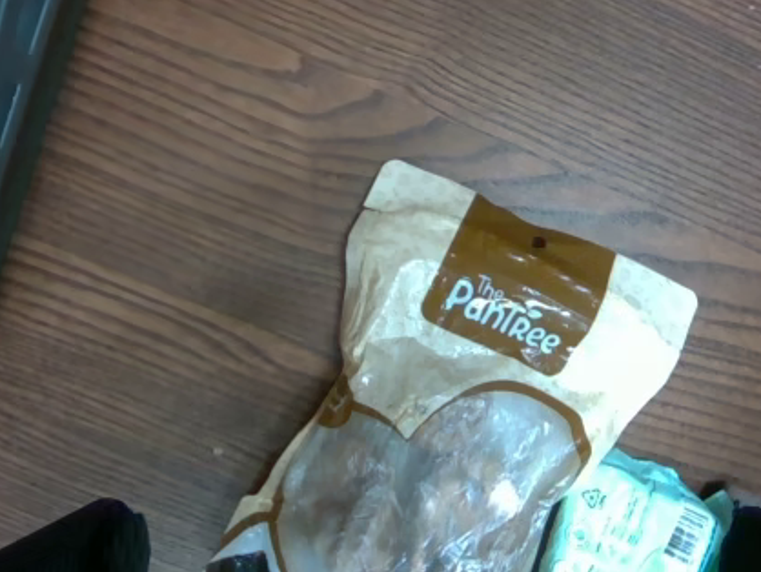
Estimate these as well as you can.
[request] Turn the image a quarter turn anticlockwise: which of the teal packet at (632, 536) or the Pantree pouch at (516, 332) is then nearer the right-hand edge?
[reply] the teal packet
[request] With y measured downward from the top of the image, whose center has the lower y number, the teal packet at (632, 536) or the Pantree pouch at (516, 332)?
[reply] the Pantree pouch
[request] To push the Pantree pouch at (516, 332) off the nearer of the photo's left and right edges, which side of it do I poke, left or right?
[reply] left
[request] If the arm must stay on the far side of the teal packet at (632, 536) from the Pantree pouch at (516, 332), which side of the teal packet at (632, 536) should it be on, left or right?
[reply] right
